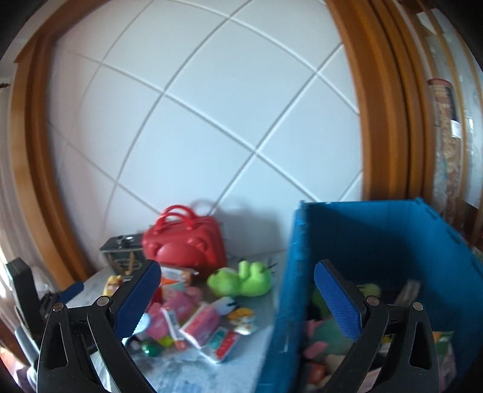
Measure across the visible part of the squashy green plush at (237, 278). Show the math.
Physical size ≈ 19.4 cm
Opposite edges: (207, 279), (271, 278)
Size in the image = √((271 - 207)² + (279 - 278)²) = 64 px
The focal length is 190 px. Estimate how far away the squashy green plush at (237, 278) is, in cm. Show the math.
Depth = focal length · physical size / size in the image = 190 · 19.4 / 64 = 57.6 cm
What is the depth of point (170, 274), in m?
0.58
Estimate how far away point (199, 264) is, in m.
0.61
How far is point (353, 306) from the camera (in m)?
0.06
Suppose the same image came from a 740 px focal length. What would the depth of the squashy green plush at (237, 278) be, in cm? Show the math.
Depth = focal length · physical size / size in the image = 740 · 19.4 / 64 = 224.3 cm
